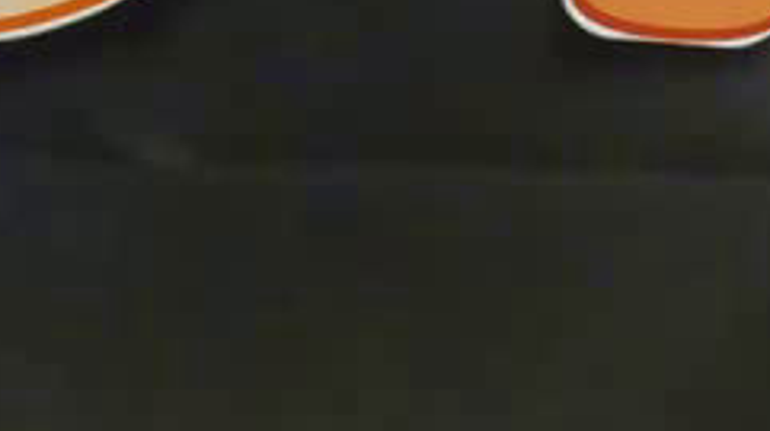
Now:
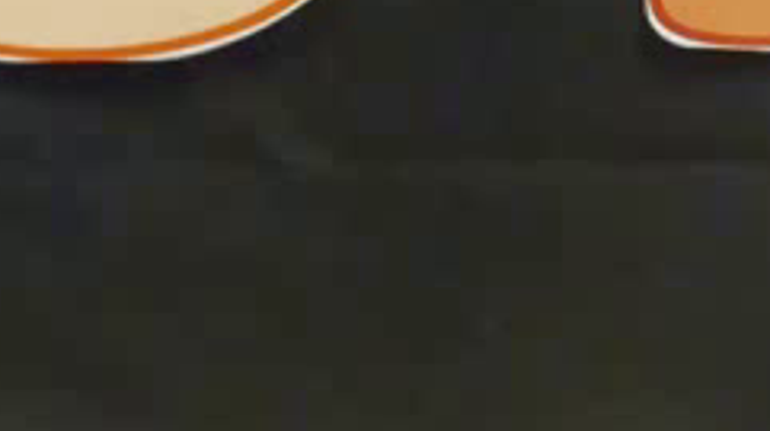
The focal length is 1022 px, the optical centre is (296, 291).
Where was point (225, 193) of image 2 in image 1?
[71, 192]
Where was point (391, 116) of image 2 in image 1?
[261, 108]
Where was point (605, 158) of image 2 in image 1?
[510, 161]
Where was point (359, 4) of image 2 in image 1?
out of view
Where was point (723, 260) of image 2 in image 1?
[643, 278]
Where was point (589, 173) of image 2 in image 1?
[491, 178]
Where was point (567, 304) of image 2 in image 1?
[462, 324]
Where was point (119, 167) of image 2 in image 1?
out of view
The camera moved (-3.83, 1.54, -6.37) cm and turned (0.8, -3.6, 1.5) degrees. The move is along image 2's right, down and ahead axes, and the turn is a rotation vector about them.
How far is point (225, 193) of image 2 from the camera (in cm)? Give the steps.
Same point in image 1: (71, 192)
Lens distortion: too large to triangulate
Depth: about 53.2 cm
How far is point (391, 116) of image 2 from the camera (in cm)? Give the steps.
Same point in image 1: (261, 108)
Lens distortion: too large to triangulate
Depth: about 51.9 cm
